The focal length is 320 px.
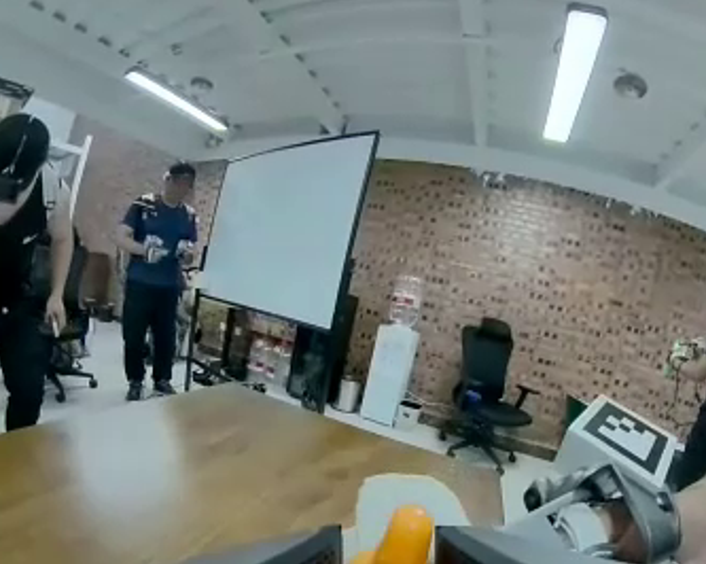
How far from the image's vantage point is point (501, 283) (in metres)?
2.731

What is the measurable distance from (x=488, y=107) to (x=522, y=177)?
0.704 metres

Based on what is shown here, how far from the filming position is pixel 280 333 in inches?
116.20

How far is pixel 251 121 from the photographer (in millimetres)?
4042

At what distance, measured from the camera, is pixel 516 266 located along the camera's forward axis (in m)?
2.711

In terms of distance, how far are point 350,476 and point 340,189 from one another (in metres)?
1.289

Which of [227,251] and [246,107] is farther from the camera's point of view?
[246,107]

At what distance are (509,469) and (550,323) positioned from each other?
1331 mm

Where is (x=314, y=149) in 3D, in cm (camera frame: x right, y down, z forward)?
(-19.2, -66.2, 163.4)

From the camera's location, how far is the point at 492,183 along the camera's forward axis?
9.633 feet

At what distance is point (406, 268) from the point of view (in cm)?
308.3

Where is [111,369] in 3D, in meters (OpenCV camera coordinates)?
(-2.113, 0.628, 2.407)

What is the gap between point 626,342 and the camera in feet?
7.194

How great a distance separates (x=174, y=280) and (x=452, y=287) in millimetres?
2241

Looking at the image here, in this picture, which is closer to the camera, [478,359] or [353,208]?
[353,208]

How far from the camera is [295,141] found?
3.845 metres

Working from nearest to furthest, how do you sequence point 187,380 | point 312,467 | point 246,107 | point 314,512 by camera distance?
point 314,512 → point 312,467 → point 187,380 → point 246,107

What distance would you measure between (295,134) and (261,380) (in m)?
2.828

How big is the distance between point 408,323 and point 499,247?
1.108 m

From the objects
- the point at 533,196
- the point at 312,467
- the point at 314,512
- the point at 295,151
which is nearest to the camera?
the point at 314,512

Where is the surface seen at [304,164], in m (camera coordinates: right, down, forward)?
(-0.245, -0.594, 1.656)

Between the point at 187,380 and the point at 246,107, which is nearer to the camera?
the point at 187,380

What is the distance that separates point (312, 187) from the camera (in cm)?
158.1
